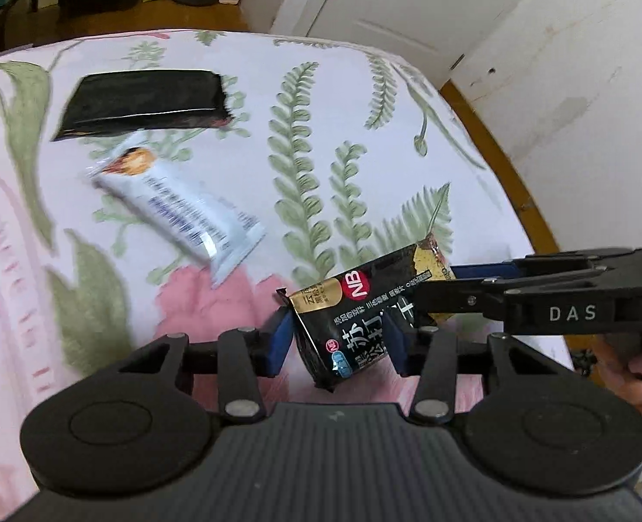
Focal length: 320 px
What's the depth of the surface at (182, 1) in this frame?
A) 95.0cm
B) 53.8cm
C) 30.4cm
A
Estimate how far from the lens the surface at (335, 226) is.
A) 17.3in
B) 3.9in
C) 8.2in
C
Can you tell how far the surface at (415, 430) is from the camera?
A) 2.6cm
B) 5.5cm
B
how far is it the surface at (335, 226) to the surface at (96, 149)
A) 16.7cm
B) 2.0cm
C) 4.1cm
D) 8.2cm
A
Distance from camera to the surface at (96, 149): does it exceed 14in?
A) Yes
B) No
B
